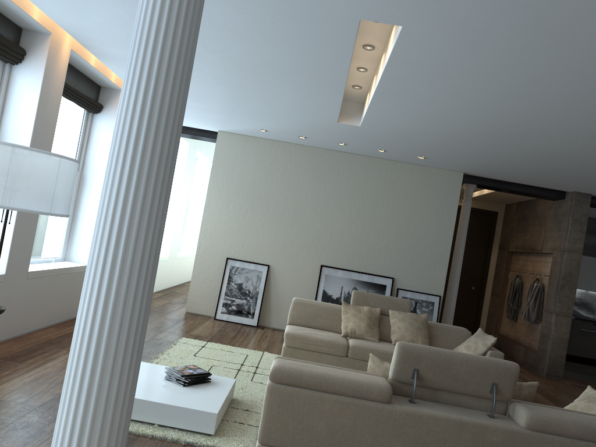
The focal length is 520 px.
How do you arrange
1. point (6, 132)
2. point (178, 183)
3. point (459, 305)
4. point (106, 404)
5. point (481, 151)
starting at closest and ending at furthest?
point (106, 404)
point (6, 132)
point (481, 151)
point (178, 183)
point (459, 305)

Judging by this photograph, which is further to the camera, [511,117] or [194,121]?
[194,121]

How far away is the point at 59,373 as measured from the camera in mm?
4378

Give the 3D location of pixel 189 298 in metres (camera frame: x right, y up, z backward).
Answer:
(-1.75, -1.21, -8.33)

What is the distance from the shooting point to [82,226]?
671 centimetres

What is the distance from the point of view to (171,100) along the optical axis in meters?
1.28

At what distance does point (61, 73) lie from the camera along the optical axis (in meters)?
5.21

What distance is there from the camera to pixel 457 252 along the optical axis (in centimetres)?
866

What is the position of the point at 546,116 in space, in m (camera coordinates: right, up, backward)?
(2.31, 0.99, -4.78)

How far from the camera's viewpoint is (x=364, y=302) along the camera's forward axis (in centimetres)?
676

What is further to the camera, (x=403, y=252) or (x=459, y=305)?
(x=459, y=305)

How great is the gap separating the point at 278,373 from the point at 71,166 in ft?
5.90

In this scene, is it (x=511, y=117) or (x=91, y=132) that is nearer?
(x=511, y=117)

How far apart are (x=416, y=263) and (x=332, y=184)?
1.85 meters

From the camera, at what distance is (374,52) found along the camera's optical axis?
475cm

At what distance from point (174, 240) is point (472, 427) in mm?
8437

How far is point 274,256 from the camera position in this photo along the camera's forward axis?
831cm

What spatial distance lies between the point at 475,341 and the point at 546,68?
11.7 feet

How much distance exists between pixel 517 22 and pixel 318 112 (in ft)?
10.5

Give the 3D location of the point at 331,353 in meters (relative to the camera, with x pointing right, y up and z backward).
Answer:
(0.39, -1.52, -6.04)

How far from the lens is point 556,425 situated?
3.07 m

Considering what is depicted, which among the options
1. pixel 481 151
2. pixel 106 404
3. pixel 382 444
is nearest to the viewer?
pixel 106 404

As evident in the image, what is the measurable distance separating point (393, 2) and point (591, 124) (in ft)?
8.98
